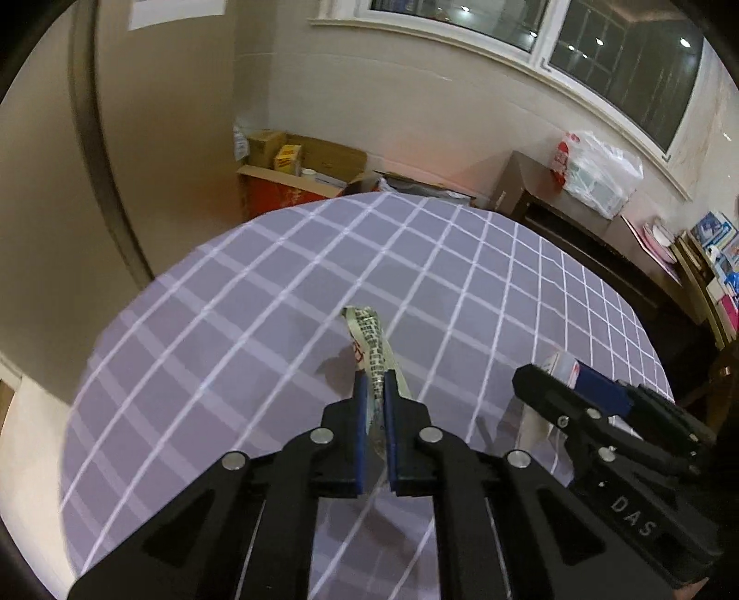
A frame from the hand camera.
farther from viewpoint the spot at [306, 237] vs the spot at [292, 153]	spot at [292, 153]
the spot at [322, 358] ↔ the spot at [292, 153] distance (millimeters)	1051
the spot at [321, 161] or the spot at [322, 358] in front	spot at [322, 358]
